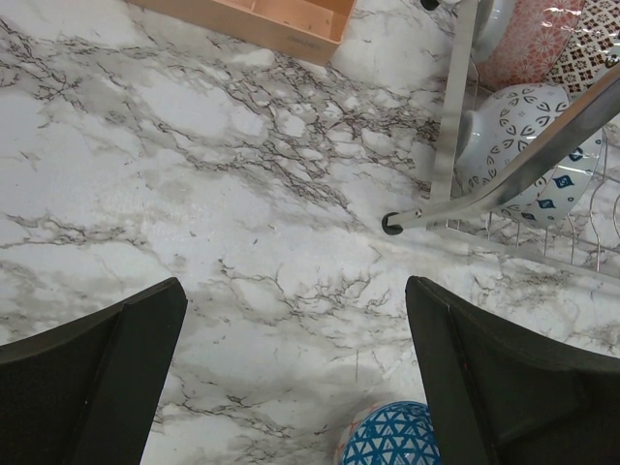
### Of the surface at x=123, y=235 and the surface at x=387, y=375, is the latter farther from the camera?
Yes.

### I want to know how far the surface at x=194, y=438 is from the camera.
32.1 cm.

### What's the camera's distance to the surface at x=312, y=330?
36.0 cm.

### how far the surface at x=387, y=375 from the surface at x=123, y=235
27.9 cm.

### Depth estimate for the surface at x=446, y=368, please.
10.4 cm.

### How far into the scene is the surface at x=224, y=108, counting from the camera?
34.8 cm.

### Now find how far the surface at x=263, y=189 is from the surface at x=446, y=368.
27.6 cm.

